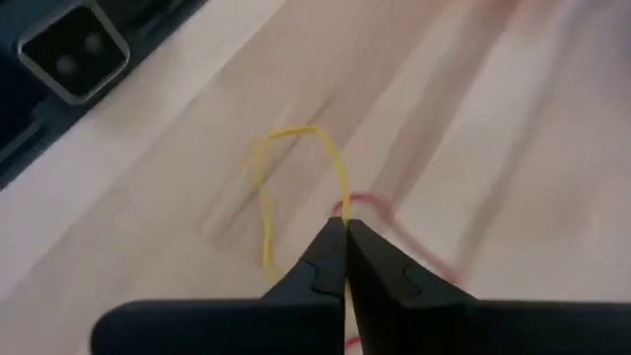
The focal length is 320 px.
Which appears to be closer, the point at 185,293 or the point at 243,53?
the point at 185,293

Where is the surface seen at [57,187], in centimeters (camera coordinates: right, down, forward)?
(-14.2, 0.4, 17.3)

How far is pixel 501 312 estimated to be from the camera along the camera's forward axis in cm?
3.5

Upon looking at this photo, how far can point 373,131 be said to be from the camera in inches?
7.78

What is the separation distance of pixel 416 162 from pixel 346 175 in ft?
0.143

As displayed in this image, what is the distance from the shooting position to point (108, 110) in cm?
19.0

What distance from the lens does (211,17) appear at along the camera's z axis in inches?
8.59

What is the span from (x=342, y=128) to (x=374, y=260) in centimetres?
13.1

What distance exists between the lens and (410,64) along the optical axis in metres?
0.216

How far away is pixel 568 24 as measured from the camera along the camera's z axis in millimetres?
239

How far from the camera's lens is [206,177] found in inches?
7.12

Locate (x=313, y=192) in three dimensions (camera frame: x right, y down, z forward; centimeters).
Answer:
(-0.3, 0.7, 18.2)

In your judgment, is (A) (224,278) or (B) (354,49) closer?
(A) (224,278)

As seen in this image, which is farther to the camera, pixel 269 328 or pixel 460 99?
pixel 460 99

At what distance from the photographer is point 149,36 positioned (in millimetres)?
210

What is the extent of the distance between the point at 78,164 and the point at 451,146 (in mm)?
218

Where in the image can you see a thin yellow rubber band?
[295, 169]

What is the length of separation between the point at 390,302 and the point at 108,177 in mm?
175
